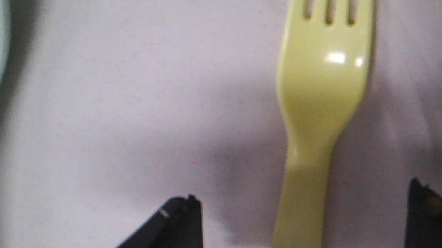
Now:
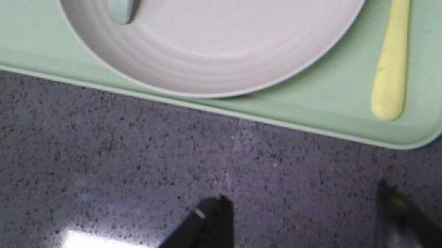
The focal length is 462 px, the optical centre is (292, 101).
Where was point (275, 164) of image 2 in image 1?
out of view
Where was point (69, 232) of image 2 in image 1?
out of view
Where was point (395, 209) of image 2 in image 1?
on the gripper
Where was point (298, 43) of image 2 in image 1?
out of view
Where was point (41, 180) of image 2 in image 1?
out of view
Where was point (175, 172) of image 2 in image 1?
out of view
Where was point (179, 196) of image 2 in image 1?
out of view
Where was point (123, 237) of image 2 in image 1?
out of view
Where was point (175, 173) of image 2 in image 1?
out of view
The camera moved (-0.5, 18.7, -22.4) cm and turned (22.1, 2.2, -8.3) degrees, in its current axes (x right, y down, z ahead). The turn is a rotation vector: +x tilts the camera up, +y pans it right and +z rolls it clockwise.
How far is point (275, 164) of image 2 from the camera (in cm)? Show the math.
Same point in image 1: out of view, so can't triangulate
Estimated depth ~ 31.4 cm
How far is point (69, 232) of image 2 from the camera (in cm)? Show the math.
Same point in image 1: out of view, so can't triangulate
Estimated depth ~ 30.7 cm
